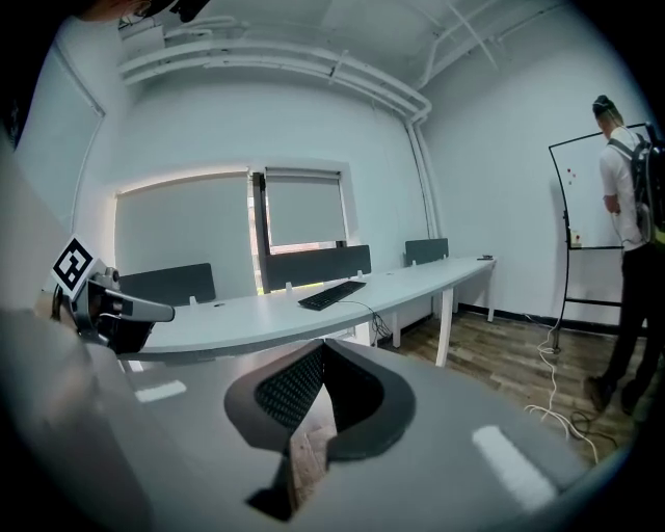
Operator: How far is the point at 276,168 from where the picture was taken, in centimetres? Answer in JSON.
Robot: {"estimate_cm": 117.0}
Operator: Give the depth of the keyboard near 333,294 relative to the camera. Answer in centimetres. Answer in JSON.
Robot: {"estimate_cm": 73.1}
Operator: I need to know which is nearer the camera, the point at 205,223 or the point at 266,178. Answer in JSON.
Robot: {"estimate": "point at 205,223"}
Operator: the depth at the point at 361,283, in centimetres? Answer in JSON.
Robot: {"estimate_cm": 91.4}
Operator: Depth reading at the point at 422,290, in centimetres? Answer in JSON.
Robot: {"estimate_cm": 67.4}
